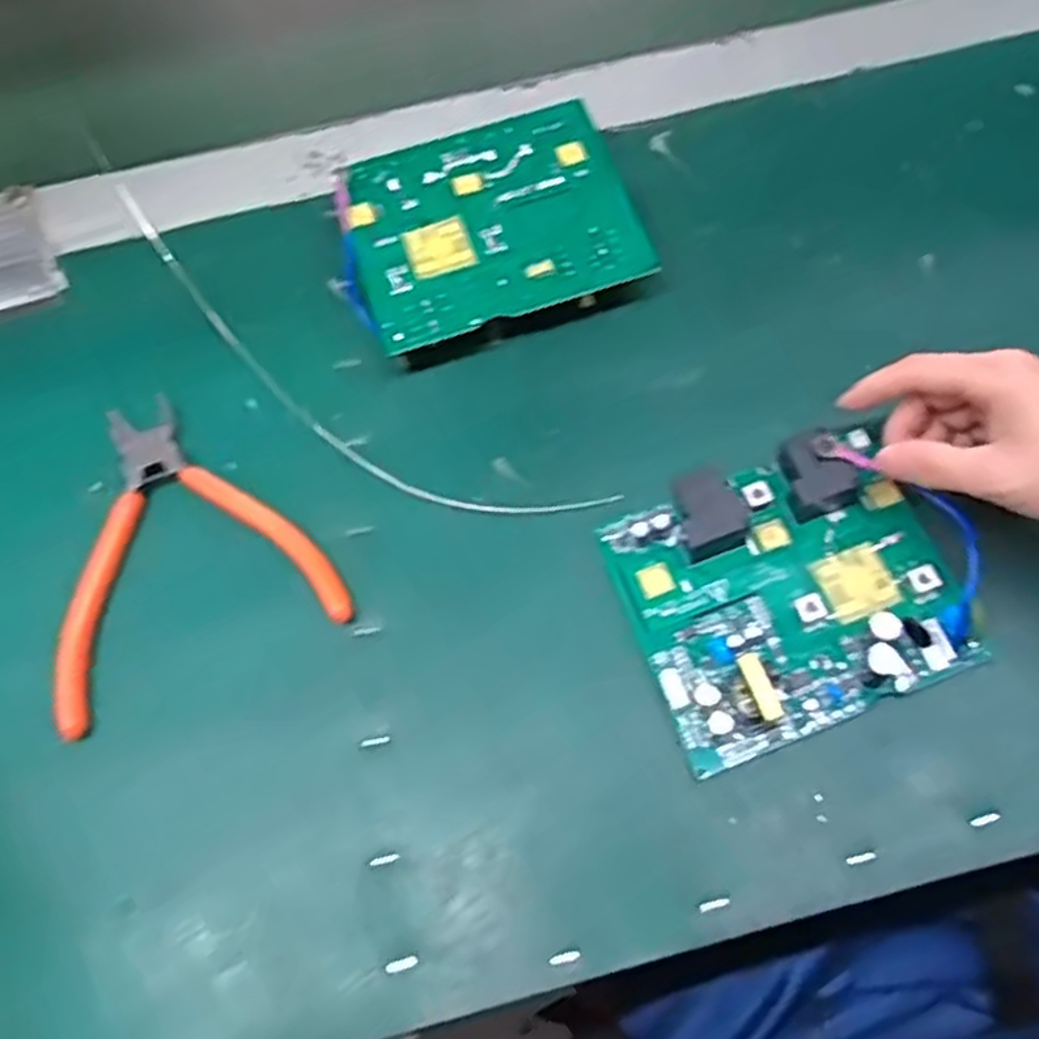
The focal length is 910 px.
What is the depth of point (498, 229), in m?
0.435
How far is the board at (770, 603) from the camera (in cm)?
37.2
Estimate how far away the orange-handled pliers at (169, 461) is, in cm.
40.2
